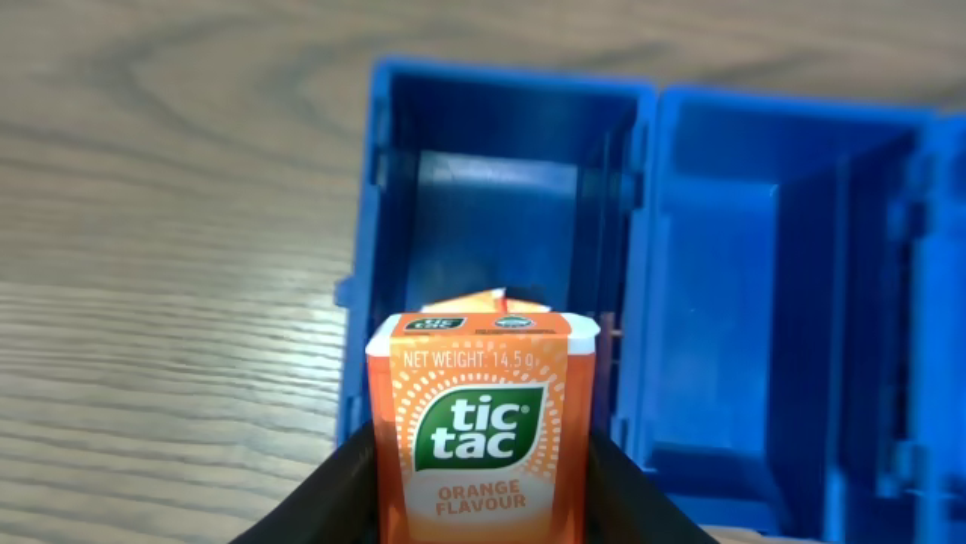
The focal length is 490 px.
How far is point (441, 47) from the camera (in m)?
0.255
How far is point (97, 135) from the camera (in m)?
0.249
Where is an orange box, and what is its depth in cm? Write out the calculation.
Pixel: (474, 372)
Edges: (376, 428), (587, 428)
Apparent size = 587 - 376 = 211 px
Real size ≈ 3.4 cm
Distance = focal length * real size / apparent size = 490 * 3.4 / 211 = 7.9 cm
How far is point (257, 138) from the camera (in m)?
0.250
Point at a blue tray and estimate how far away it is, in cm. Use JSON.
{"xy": [732, 221], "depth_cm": 24.5}
